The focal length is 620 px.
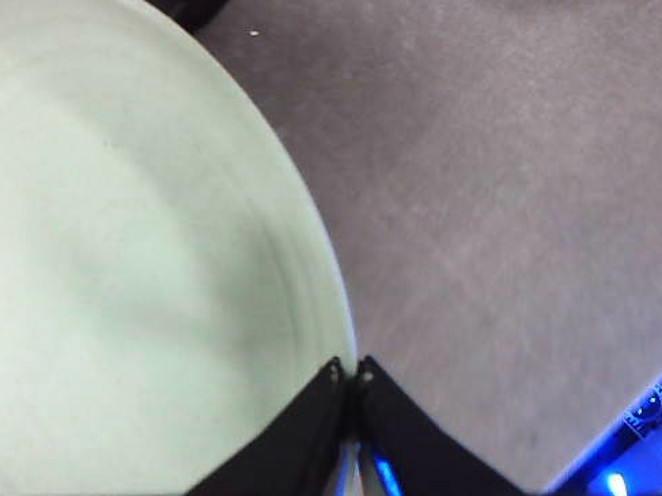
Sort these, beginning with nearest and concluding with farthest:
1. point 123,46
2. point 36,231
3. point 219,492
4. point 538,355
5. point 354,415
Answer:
point 219,492 < point 354,415 < point 123,46 < point 36,231 < point 538,355

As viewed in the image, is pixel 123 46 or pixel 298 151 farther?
pixel 298 151

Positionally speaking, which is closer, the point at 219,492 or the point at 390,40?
the point at 219,492

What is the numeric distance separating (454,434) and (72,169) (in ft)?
0.81

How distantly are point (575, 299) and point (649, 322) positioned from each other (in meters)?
0.04

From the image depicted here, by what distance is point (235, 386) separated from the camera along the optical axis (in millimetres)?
171

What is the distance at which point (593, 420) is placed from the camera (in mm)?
320

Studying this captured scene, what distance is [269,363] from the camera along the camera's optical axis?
0.529 ft

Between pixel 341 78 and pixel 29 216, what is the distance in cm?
22.2

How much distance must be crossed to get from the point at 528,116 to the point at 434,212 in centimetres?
7.3

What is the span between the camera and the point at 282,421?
10.0 cm

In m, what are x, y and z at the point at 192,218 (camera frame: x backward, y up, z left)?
(-0.164, 0.008, 0.036)

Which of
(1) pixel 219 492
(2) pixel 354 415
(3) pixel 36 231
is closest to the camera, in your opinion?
(1) pixel 219 492

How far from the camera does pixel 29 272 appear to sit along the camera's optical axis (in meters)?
0.20

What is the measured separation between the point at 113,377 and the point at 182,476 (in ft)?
0.13

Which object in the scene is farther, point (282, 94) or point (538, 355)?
point (282, 94)

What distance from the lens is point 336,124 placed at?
14.52 inches

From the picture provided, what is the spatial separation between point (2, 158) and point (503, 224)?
0.24 m

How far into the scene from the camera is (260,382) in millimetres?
165

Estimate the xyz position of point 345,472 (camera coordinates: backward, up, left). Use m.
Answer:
(-0.124, -0.045, -0.003)

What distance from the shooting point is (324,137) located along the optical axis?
37.0 cm

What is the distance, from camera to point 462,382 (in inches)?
13.35

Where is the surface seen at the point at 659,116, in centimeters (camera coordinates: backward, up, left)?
(-32.5, 7.0, -17.5)
